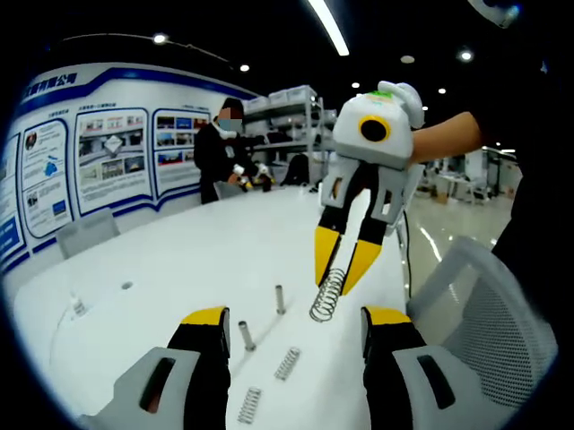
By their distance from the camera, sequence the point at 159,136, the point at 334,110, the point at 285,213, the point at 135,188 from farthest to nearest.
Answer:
the point at 334,110, the point at 159,136, the point at 135,188, the point at 285,213

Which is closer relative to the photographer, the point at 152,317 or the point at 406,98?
the point at 406,98

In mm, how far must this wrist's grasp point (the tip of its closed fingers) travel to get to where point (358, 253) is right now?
65

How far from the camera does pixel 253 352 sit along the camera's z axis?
22.3cm

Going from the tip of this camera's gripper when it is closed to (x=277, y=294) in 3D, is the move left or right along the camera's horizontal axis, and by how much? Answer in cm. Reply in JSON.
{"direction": "left", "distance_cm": 2.8}

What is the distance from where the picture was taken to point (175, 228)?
766 millimetres

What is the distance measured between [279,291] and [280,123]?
3797 mm

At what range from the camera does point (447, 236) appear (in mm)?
2205

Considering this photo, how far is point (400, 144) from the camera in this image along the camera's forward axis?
0.138 m

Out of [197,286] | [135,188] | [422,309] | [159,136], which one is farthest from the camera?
[159,136]

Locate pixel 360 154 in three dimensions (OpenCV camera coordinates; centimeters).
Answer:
(6.6, -6.3, 16.8)

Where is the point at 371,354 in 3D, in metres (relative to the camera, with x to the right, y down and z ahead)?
(0.034, 0.058, 0.061)

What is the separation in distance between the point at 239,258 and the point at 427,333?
0.476m

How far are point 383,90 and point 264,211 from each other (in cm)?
86.8

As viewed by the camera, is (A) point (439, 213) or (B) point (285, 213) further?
(A) point (439, 213)

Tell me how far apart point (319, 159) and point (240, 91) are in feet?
6.350

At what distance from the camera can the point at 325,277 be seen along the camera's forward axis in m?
0.149

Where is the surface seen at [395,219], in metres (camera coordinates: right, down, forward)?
(0.090, 0.000, 0.149)

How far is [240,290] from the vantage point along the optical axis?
1.204 feet

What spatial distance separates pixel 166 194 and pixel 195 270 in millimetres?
2048

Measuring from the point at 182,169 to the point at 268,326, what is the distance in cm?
245.2

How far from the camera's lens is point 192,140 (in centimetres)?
216.3

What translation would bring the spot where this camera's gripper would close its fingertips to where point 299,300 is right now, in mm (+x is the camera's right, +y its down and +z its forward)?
(9, 94, 220)

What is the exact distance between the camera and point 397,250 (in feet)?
1.602

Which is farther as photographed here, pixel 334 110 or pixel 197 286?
pixel 334 110

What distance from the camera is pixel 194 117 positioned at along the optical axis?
209.0 cm

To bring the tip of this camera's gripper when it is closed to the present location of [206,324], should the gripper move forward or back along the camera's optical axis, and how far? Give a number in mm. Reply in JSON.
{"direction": "back", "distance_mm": 34}
